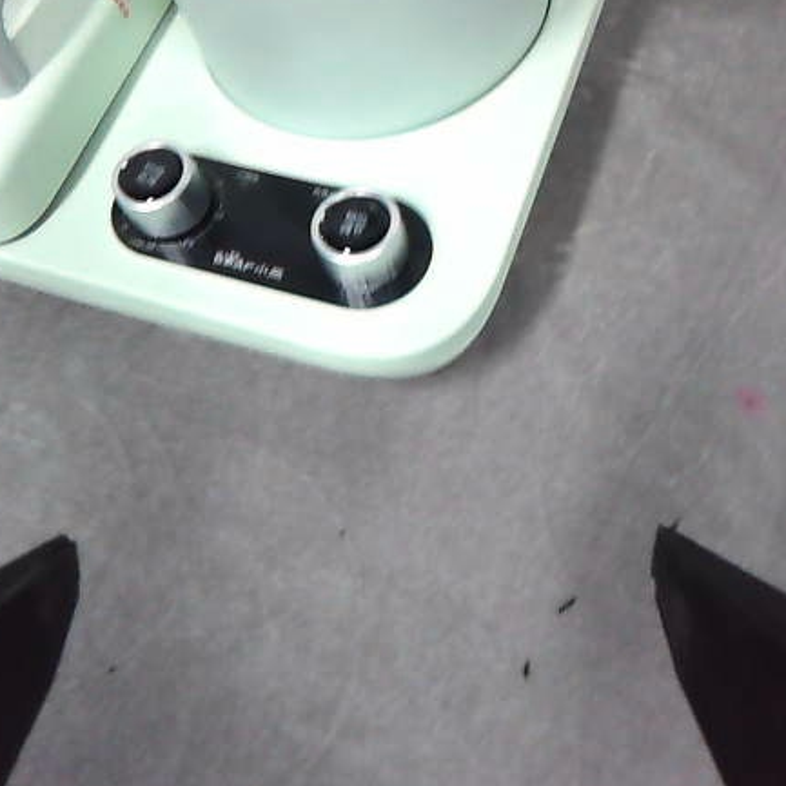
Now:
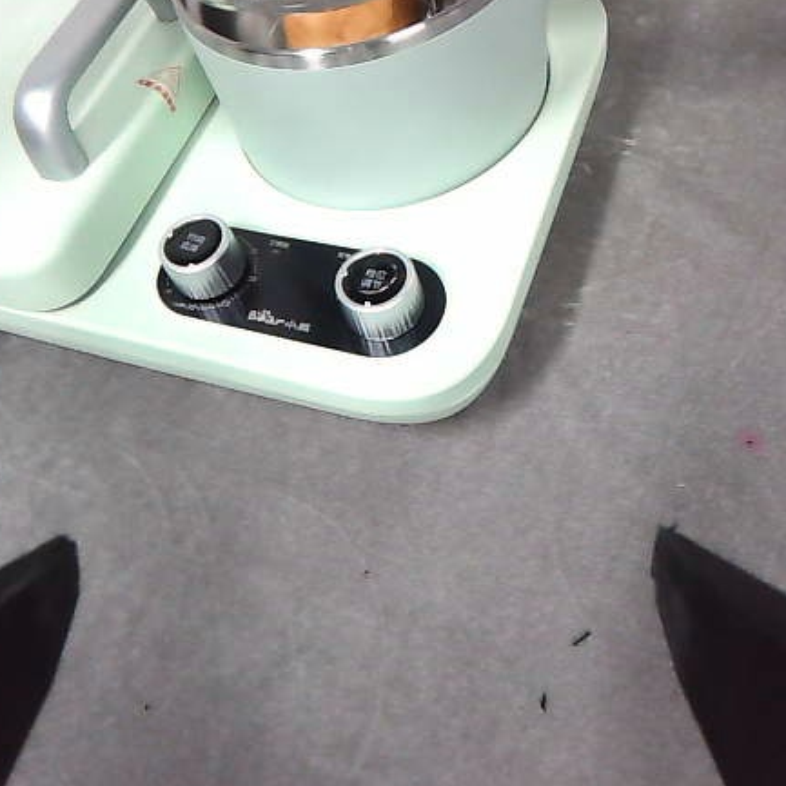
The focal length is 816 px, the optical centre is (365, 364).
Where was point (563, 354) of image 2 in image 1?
[555, 302]
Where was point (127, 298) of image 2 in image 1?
[79, 233]
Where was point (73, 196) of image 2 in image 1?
[12, 116]
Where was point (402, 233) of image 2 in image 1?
[385, 169]
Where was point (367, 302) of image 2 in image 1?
[347, 248]
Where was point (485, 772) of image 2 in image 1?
[464, 743]
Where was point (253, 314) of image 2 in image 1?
[220, 256]
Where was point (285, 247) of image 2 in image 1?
[255, 181]
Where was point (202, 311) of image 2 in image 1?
[163, 250]
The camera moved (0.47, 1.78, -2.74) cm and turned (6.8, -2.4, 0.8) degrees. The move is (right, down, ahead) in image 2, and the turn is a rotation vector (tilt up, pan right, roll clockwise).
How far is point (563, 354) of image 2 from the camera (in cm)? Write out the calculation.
Same point in image 1: (555, 302)
Lens distortion: small
Without the rotation = (555, 302) rotated by (-6.8, 2.4, -0.8) degrees = (591, 396)
Parallax in y = 396 - 354 = 42 px
Pixels from centre = 396 - 364 = 32 px
Depth = (focal length · move down - pixels from centre · move ahead) / parallax = (816 · 1.78 - 32 · (-2.74)) / 42 = (1452.48 - (-87.68)) / 42 = 1540.16 / 42 = 36.7 cm
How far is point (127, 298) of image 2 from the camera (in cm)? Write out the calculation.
Same point in image 1: (79, 233)
Lens distortion: small
Without the rotation = (79, 233) rotated by (-6.8, 2.4, -0.8) degrees = (119, 336)
Parallax in y = 336 - 298 = 38 px
Pixels from centre = 336 - 364 = -28 px
Depth = (focal length · move down - pixels from centre · move ahead) / parallax = (816 · 1.78 - (-28) · (-2.74)) / 38 = (1452.48 - 76.72) / 38 = 1375.76 / 38 = 36.2 cm
